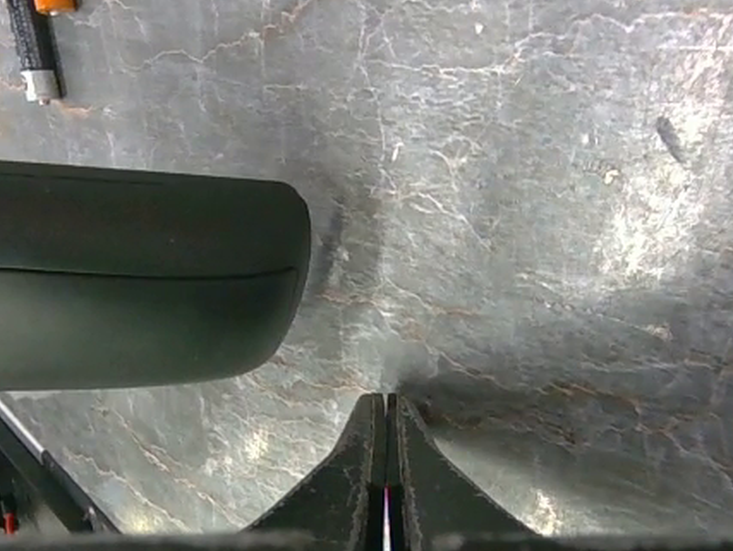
Q: What's the depth to the battery cover located at x=107, y=325? Use a full sentence.
A: Judging by eye, the battery cover located at x=107, y=325 is 4.7 inches from the camera.
Q: Judging by depth only, is the spot at x=0, y=371 nearer to the viewer than the spot at x=35, y=505? Reply YES or NO.
A: YES.
Q: Please tell me the depth of the spot at x=627, y=388 as seen from the camera. Use a full sentence.
A: Seen from the camera, the spot at x=627, y=388 lies at a depth of 4.4 inches.
Q: Tell me the distance from the camera to the spot at x=122, y=316. Use a full sentence.
A: The spot at x=122, y=316 has a depth from the camera of 4.7 inches.
